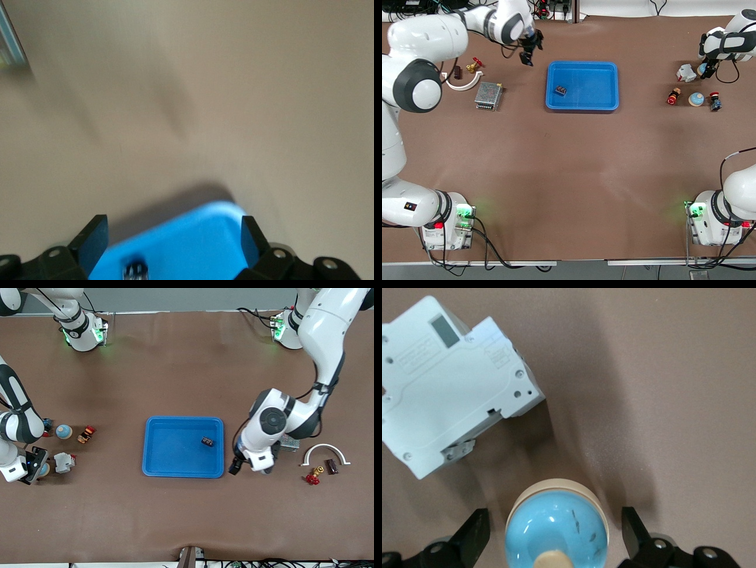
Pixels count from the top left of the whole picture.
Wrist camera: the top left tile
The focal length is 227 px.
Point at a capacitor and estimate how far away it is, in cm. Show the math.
Position in the image: (133, 272)
Opposite edges: (125, 270), (147, 270)
Span in the image = 147 - 125 = 22 px
Actual span ≈ 2.7 cm
Distance from the camera = focal length * actual span / span in the image = 227 * 2.7 / 22 = 27.9 cm
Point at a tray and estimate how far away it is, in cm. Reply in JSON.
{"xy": [193, 239], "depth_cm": 28.3}
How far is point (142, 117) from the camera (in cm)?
24.9
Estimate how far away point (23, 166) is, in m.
0.250
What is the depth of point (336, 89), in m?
0.260
